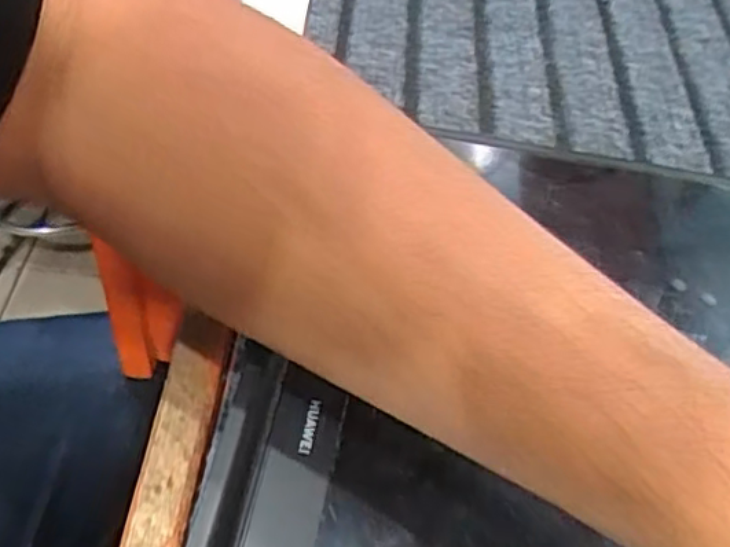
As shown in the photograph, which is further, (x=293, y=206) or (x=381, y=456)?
(x=381, y=456)

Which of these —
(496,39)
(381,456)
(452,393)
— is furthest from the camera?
(496,39)

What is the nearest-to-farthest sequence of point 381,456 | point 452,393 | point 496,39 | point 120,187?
point 452,393 < point 120,187 < point 381,456 < point 496,39

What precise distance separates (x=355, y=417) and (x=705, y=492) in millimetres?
118

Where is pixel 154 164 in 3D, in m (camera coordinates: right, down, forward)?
(-0.054, -0.028, 0.204)

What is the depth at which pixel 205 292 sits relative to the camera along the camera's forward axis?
0.228 m

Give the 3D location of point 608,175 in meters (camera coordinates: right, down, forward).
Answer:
(0.105, -0.042, 0.340)

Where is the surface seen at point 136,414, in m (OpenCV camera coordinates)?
(-0.144, 0.089, 0.492)

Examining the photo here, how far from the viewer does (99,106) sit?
20.6 centimetres

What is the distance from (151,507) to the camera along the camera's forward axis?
0.759 ft

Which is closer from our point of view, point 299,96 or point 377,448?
point 299,96

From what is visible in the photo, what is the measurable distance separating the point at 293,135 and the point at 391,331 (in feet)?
0.175

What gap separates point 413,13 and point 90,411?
304mm

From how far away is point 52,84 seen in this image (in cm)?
21.0

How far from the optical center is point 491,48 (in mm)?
415

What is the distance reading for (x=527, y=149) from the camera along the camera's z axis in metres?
0.355

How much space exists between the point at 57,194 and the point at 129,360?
0.931 ft

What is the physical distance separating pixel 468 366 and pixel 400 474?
73 millimetres

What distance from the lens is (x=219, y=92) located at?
198 mm

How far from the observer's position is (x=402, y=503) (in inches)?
9.05

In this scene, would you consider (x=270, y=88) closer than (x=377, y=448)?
Yes

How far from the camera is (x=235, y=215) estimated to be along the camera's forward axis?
19.9 centimetres

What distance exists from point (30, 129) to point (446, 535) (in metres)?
0.162
